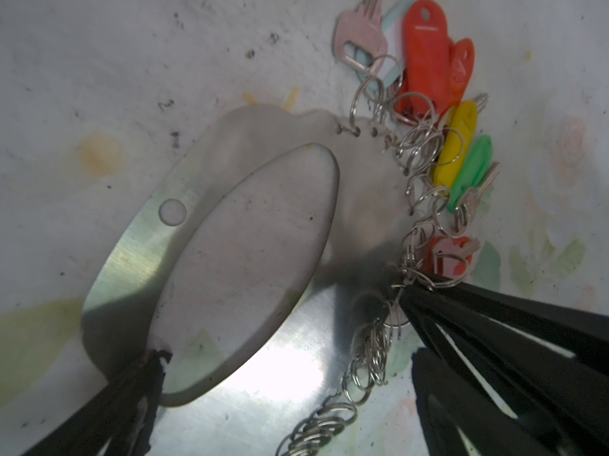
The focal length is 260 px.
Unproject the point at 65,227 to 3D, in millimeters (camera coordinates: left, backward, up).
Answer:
(76, -76, 0)

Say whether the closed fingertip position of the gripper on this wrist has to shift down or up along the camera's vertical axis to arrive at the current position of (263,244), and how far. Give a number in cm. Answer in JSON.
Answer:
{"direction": "up", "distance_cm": 4.1}

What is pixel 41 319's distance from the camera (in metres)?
0.077

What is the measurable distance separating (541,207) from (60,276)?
0.287 m

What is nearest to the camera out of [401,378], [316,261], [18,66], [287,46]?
[18,66]

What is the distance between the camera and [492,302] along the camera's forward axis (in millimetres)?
116

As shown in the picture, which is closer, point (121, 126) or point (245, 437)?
point (121, 126)

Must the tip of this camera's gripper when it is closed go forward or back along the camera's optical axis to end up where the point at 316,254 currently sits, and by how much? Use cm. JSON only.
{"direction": "forward", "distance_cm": 2.4}

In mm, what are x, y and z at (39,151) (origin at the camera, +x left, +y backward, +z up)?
(79, -71, 21)

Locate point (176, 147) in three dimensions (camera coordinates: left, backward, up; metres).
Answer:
(0.046, -0.087, 0.027)

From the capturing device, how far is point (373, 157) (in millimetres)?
127

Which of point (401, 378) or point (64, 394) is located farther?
point (401, 378)

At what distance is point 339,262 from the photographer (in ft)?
0.416

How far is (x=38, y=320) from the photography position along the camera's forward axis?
0.077 metres

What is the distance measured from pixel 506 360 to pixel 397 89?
112 millimetres

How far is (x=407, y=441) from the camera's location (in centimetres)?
17.2

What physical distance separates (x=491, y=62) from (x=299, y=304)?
0.565 feet

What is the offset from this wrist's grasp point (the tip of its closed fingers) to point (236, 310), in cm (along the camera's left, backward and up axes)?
(2.1, -1.1, 1.6)

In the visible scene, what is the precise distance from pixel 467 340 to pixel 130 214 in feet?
0.443

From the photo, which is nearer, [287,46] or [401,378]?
[287,46]

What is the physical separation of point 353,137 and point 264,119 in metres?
0.044

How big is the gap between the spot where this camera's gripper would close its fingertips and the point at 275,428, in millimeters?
51

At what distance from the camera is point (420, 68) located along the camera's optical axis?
120 mm

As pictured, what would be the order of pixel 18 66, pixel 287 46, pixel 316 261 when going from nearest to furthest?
pixel 18 66 → pixel 287 46 → pixel 316 261

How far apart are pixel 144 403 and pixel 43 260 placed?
0.054m

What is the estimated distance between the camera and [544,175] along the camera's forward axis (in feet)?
0.654

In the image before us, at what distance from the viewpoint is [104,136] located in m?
0.077
